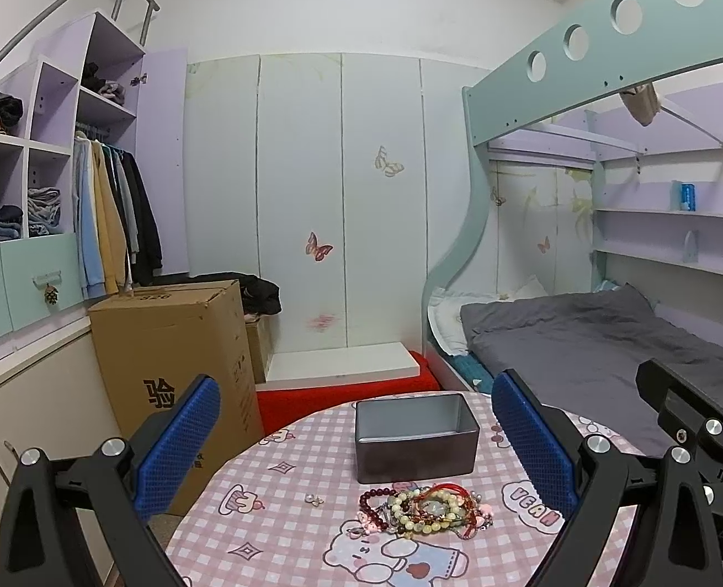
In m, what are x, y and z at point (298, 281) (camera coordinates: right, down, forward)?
(-0.289, -0.054, 1.552)

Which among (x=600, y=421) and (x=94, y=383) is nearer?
(x=600, y=421)

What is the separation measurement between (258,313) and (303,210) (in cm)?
50.7

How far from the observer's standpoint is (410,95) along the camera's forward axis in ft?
4.70

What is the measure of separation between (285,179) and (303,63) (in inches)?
23.24

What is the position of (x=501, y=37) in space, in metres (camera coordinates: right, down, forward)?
(0.821, -1.459, 1.429)

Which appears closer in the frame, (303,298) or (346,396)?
(346,396)

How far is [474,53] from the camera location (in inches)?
56.45

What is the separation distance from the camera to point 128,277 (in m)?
1.07

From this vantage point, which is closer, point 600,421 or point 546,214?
point 600,421

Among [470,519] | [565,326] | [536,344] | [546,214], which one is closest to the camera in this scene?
[470,519]

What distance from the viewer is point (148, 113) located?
1.19m

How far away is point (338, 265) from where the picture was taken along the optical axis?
61.52 inches

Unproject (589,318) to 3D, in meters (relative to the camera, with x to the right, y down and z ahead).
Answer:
(1.020, 0.124, 1.286)

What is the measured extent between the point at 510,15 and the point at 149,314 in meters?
2.36

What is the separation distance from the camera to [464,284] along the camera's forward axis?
1.65 metres

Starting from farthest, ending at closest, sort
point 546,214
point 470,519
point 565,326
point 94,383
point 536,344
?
point 546,214
point 565,326
point 536,344
point 94,383
point 470,519

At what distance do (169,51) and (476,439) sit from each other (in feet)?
6.11

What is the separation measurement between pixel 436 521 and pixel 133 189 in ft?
4.80

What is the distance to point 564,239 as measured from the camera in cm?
167.6

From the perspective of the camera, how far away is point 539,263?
168.6 cm

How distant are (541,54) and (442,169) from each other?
73.8 cm

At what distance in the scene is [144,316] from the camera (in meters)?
0.79
